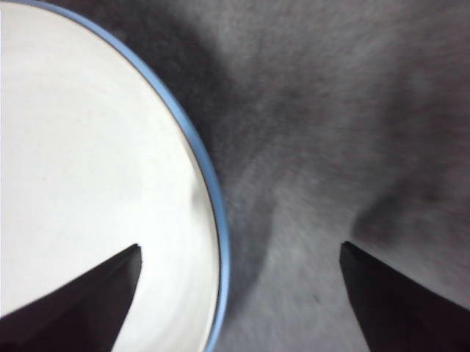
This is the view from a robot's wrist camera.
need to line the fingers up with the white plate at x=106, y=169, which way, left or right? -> Left.
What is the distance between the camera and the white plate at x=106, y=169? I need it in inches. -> 6.1 inches.
